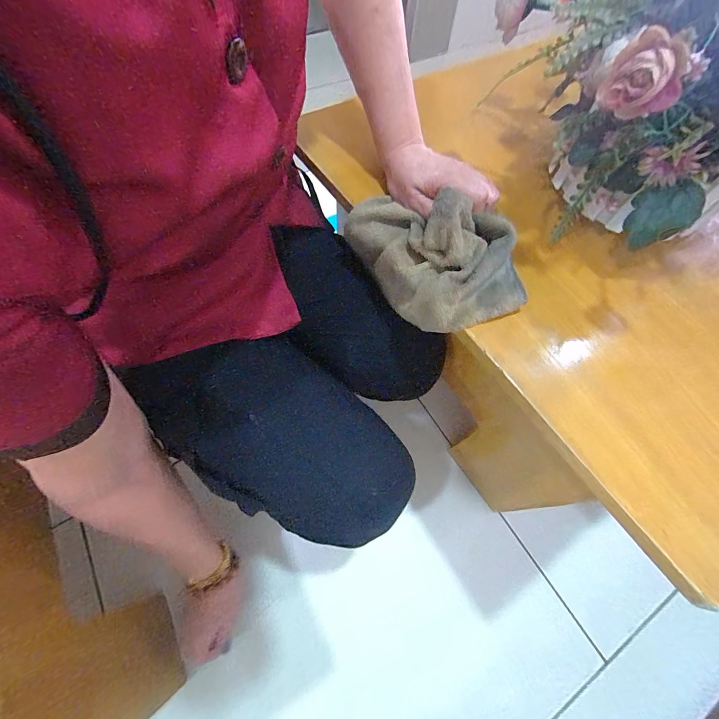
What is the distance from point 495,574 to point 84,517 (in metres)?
0.56

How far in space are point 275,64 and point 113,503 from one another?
34.7 cm

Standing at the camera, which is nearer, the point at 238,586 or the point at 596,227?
the point at 596,227

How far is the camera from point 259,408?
0.35 metres

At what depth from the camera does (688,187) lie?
279 millimetres

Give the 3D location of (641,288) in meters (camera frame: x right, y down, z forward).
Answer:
(0.280, -0.071, 0.339)

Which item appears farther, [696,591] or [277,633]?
[277,633]

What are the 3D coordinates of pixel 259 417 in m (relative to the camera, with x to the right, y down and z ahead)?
(-0.103, 0.059, 0.351)

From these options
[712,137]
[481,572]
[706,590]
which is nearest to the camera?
[706,590]

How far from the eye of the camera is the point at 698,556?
0.757ft

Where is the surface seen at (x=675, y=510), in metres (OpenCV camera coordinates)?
(0.231, 0.110, 0.249)

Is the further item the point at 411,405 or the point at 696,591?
the point at 411,405

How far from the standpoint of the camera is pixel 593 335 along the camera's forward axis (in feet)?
1.02

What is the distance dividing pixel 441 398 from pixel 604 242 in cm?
35.4

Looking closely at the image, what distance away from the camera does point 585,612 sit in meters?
0.50

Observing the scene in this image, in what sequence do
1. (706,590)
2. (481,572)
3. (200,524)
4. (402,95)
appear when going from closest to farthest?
(706,590)
(402,95)
(200,524)
(481,572)

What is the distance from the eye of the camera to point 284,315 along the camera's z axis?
36.1 centimetres

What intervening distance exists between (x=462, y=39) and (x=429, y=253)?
4.188 feet

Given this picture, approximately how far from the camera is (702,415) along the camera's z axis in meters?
0.28

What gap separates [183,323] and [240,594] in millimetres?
398

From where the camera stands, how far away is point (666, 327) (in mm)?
320

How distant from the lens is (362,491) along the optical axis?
342mm

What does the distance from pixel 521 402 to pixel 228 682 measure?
0.53 m
